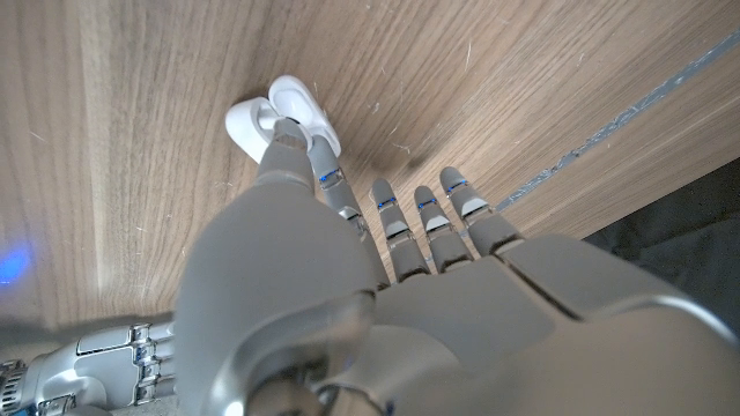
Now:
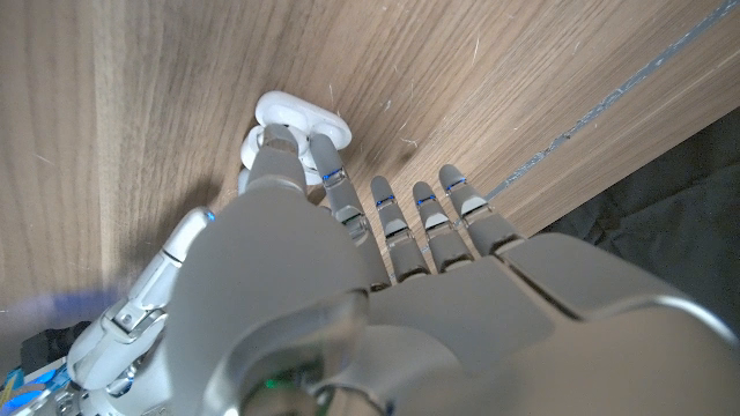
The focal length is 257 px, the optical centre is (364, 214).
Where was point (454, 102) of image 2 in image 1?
[448, 109]
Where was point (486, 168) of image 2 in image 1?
[486, 181]
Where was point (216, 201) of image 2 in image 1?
[204, 193]
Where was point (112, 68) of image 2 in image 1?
[99, 52]
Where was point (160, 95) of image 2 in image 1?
[145, 81]
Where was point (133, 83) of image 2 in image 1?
[119, 68]
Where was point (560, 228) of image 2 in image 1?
hidden
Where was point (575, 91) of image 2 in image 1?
[582, 106]
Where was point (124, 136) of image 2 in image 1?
[112, 120]
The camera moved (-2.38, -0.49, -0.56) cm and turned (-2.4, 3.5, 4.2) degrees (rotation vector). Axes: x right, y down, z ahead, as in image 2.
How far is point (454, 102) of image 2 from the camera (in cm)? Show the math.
Match in image 1: (448, 109)
Lens distortion: small, but non-square pixels can throw off triangulation
Depth ≈ 19.3 cm
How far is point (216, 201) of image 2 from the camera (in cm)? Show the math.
Match in image 1: (204, 193)
Lens distortion: small
Corrected for the turn = (204, 193) rotated by (2.4, -3.5, -4.2) degrees = (179, 194)
Disparity in x = 179 - 216 = -37 px
Pixels from centre = 179 - 364 = -185 px
Depth = (focal length * move right - pixels from centre * move ahead) / disparity = (257 * (-2.38) - (-185) * (-0.56)) / (-37) = (-611.66 - 103.6) / (-37) = -715.26 / (-37) = 19.3 cm
